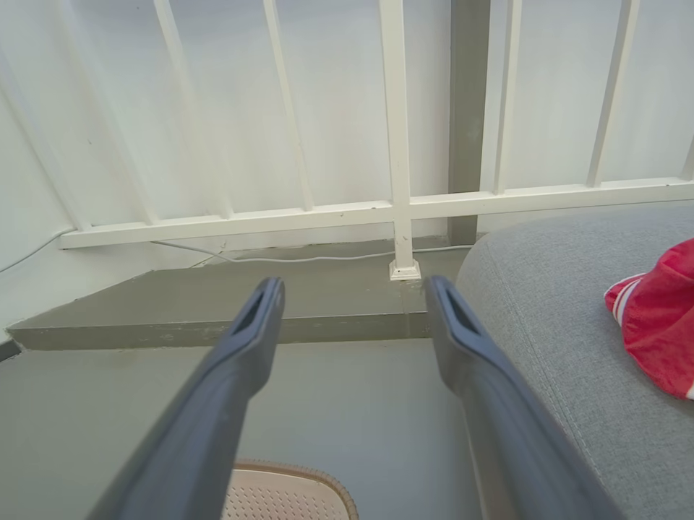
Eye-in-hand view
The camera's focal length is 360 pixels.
Query: The point at (108, 312) is further than the point at (666, 500) by how much? Reply in plain English.
Result: Roughly 68.3cm.
Query: How far from the camera would you say the point at (291, 479) is? Reply in plain English.
Result: About 42.6cm.
Query: Distance of the point at (606, 423) from the lens? Reply in plain English.
Result: Maybe 23.5cm.
Query: how far away is the point at (649, 194) from the camera in this shot
Reply in plain English.
Result: 68.7cm or so.
Query: What's the camera's distance to the point at (179, 362)? Reply in plain English.
Result: I'd say 79.5cm.
